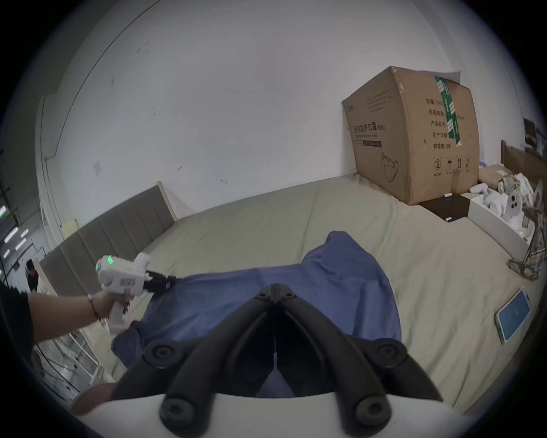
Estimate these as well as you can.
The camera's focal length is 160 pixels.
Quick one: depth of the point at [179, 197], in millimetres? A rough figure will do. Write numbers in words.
One thousand two hundred fifteen millimetres
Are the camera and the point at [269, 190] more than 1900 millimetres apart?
No
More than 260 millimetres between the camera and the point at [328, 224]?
Yes
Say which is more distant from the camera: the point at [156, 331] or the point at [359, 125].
The point at [359, 125]
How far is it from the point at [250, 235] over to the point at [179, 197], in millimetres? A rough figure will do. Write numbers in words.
Nine hundred seventy-six millimetres
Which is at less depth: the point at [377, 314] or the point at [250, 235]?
The point at [377, 314]
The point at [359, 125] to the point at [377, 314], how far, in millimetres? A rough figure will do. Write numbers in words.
Eight hundred ninety-five millimetres
